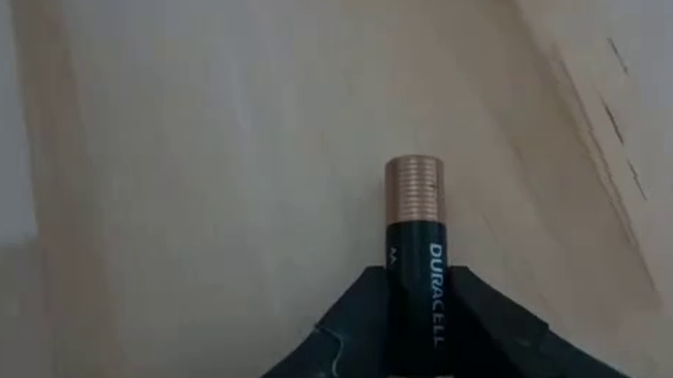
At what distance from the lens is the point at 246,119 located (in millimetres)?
119

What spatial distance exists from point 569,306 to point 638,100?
0.057m

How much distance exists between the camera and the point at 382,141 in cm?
11.6

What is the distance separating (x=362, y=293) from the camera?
3.48 inches

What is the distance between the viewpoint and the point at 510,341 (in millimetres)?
67

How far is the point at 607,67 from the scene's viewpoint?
12.0 centimetres

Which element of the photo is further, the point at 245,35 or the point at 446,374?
the point at 245,35

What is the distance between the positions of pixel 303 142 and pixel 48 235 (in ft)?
0.206

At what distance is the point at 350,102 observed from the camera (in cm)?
12.0

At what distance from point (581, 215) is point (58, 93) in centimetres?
13.2

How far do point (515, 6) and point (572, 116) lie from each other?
34 mm

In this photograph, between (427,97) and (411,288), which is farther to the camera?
(427,97)

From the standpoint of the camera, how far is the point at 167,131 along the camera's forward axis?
11.9 centimetres

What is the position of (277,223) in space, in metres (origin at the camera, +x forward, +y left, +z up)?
(0.111, 0.014, -0.008)

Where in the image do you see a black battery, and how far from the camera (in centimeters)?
(414,286), 9.4 centimeters

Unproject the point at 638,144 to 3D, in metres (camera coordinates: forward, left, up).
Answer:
(0.113, -0.076, 0.011)

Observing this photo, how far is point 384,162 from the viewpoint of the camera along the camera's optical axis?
0.114 meters
